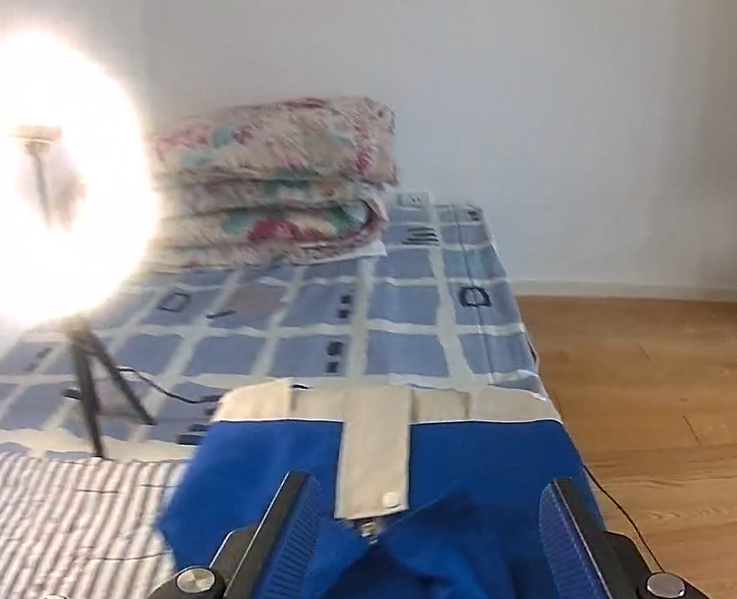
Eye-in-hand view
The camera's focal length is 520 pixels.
distance camera the spot at <649, 218>
Use m. Just the number.
=> 1.58
distance camera the spot at <342, 308>
Use m. Just the number.
=> 0.90
distance camera the spot at <482, 181>
Use m. Just the number.
=> 1.58
distance camera the spot at <709, 526>
Use m. Just the number.
=> 0.72
distance camera the spot at <393, 486>
Use m. Just the number.
=> 0.37
distance camera the spot at <467, 124>
Use m. Just the number.
=> 1.50
